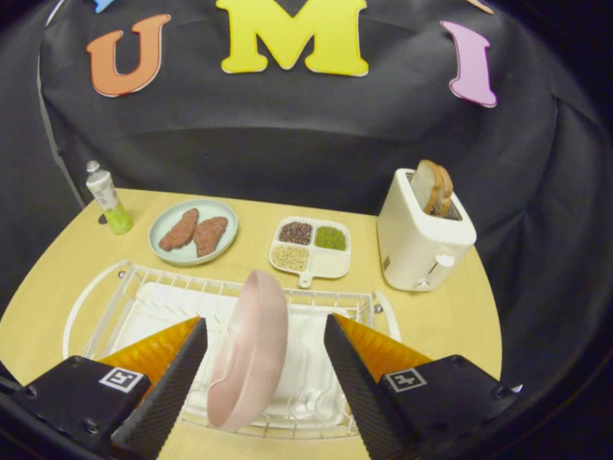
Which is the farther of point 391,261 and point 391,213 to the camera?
point 391,213

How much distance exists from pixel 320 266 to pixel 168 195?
0.510 metres

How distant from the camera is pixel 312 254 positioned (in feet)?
1.547

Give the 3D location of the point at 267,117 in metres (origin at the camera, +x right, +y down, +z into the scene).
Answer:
(-0.084, -0.309, 0.508)

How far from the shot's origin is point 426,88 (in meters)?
0.420

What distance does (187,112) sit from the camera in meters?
0.483

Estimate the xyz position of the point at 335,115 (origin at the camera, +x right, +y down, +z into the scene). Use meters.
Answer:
(0.077, -0.305, 0.502)

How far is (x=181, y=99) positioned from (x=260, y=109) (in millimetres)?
211

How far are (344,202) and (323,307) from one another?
39.3 centimetres

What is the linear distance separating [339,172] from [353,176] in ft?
0.137

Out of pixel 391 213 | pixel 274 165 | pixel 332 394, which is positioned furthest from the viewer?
pixel 274 165

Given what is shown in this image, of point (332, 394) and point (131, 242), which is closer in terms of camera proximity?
point (332, 394)

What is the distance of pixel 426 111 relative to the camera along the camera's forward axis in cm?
46.7

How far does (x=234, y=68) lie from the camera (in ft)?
1.337

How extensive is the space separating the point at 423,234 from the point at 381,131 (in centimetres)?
34.1

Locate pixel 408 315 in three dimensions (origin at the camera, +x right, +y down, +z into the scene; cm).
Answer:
(19.2, 17.6, 38.1)

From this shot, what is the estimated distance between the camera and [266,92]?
0.460m

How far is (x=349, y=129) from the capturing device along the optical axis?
527mm

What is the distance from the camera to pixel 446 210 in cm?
36.7

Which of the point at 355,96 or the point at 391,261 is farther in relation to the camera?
the point at 355,96

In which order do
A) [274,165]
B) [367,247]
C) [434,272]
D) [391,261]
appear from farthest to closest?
[274,165] → [367,247] → [391,261] → [434,272]

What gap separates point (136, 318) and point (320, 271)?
352mm

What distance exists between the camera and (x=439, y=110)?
458mm
